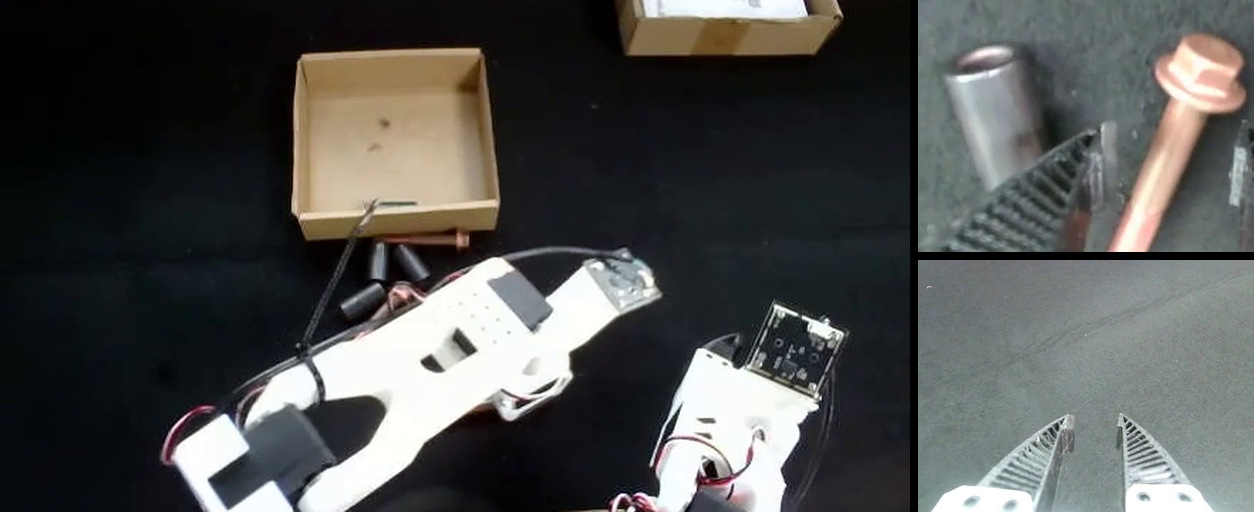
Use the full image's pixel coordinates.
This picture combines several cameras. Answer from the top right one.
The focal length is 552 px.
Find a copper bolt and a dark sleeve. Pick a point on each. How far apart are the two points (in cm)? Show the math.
Copper bolt: at (1174, 171), depth: about 13.2 cm
Dark sleeve: at (997, 115), depth: about 12.6 cm
Gap across the image: about 4.3 cm
Depth gap = 13.2 - 12.6 = 0.6 cm
Straight-line distance = sqrt(gap across the image^2 + depth gap^2) = sqrt(4.3^2 + 0.6^2) = 4.3 cm
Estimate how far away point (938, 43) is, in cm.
12.3
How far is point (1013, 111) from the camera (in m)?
0.127
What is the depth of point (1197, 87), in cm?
11.9
